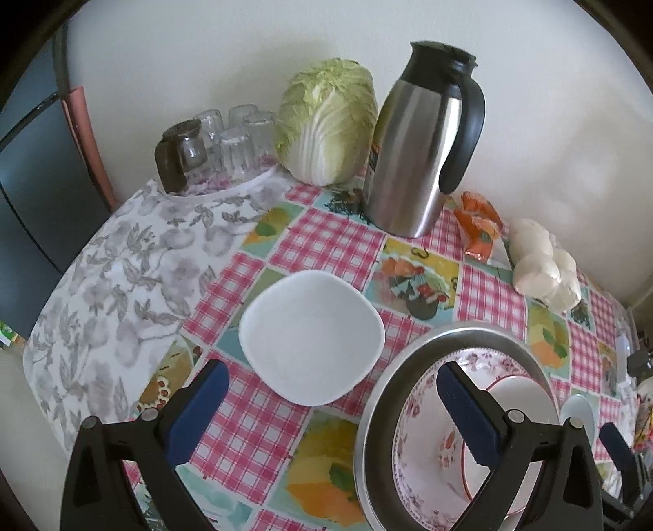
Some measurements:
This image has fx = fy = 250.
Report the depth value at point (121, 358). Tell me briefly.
The camera's distance to point (121, 358) comes out to 22.0 cm.

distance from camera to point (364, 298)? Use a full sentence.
In this image, the depth of point (364, 298) is roughly 22.0 cm.

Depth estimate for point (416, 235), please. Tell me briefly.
The camera's distance to point (416, 235) comes out to 35.4 cm.

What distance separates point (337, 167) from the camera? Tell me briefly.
Judging by eye, point (337, 167) is 34.6 cm from the camera.

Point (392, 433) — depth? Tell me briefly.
The camera depth at point (392, 433) is 16.1 cm.

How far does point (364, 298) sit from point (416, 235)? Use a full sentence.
The segment joining point (416, 235) and point (364, 298) has a length of 18.8 cm.

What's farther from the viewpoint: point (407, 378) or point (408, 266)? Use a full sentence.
Ranking point (407, 378) and point (408, 266) by depth, the farther comes out as point (408, 266).

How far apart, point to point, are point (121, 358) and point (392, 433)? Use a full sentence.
The actual distance between point (121, 358) and point (392, 433) is close to 31.0 cm.

